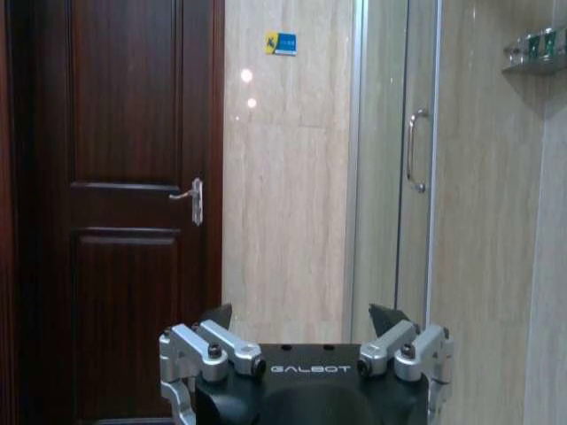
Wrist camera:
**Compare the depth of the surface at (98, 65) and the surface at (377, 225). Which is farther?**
the surface at (98, 65)

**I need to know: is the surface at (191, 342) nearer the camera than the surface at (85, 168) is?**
yes

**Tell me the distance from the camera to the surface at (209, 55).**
roughly 1.121 m

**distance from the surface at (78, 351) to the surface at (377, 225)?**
roughly 1.277 m

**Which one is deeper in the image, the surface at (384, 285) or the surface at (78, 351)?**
the surface at (78, 351)

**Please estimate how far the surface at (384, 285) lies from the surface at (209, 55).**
roughly 0.909 m

